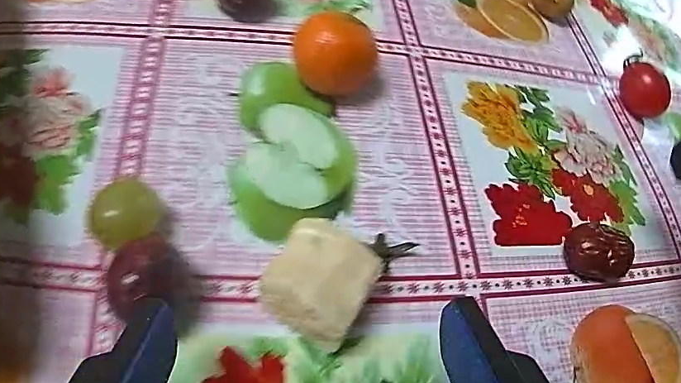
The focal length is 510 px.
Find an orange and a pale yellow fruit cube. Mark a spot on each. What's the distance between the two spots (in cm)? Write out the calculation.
Orange: pixel (335, 52), depth ≈ 19.8 cm
Pale yellow fruit cube: pixel (320, 280), depth ≈ 14.0 cm
Gap across the image ≈ 7.8 cm
Depth gap = 19.8 - 14.0 = 5.8 cm
Total distance = √(gap across the image² + depth gap²) = √(7.8² + 5.8²) = 9.7 cm
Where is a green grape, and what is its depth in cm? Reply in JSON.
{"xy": [125, 209], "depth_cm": 15.3}
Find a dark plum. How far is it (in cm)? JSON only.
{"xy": [137, 275], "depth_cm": 13.4}
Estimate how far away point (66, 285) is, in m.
0.152
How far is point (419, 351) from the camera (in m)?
0.157
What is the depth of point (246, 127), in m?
0.201
